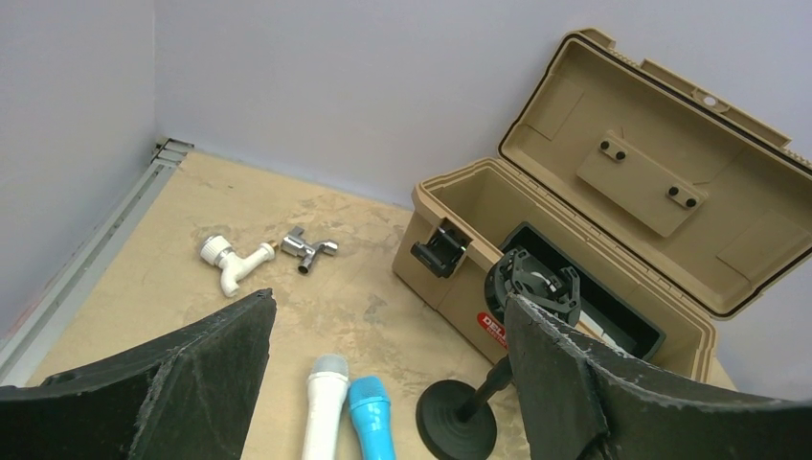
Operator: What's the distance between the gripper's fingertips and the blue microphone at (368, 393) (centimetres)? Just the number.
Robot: 35.8
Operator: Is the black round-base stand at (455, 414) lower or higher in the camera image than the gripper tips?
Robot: lower
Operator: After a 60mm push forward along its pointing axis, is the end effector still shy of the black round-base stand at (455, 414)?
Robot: yep
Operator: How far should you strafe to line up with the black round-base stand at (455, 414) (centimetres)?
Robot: 6.2 to the right
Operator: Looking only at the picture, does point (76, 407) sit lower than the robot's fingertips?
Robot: yep
